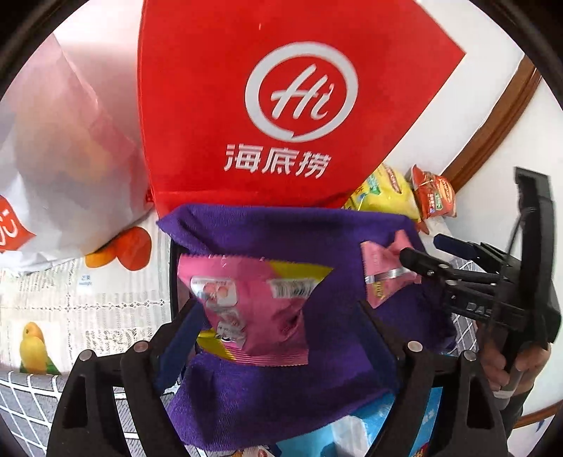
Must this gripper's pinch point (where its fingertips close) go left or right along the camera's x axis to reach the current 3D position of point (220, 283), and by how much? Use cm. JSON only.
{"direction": "left", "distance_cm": 3.5}

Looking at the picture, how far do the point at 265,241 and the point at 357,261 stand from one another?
118 mm

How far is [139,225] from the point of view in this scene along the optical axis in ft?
0.666

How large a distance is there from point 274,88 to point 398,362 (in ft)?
0.537

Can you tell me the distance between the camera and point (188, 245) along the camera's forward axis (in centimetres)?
17.3

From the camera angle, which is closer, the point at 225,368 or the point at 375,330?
the point at 375,330

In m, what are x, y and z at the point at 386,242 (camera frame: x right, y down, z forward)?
(0.160, -0.003, 0.289)

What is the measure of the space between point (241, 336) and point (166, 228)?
10.9 cm

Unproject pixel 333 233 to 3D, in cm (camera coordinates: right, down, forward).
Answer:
(7.0, -1.4, 26.4)

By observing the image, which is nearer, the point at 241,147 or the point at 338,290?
the point at 241,147

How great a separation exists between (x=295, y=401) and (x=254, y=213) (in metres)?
0.183

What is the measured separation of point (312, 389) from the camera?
0.166 m

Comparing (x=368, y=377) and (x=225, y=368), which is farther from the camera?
(x=368, y=377)

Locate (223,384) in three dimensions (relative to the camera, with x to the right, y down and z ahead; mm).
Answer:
(-45, 117, 149)

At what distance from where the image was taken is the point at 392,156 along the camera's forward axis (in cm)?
38.0

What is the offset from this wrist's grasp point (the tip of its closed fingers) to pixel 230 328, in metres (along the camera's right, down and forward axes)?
(-0.031, 0.021, 0.002)

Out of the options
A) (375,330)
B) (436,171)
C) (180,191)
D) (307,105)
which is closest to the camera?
(375,330)

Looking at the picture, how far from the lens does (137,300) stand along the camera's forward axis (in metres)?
0.165

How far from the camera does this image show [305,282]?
150 mm

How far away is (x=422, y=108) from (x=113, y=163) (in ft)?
0.913

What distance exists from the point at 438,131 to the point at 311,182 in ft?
1.306

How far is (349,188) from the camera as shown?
23.1 cm

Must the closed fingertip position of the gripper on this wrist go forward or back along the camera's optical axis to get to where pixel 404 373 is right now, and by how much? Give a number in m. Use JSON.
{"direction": "back", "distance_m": 0.072}

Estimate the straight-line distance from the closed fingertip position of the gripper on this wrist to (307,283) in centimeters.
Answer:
3.0

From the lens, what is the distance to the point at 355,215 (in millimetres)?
258

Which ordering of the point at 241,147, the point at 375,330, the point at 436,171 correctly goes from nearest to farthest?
1. the point at 375,330
2. the point at 241,147
3. the point at 436,171

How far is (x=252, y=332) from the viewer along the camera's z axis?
132 millimetres
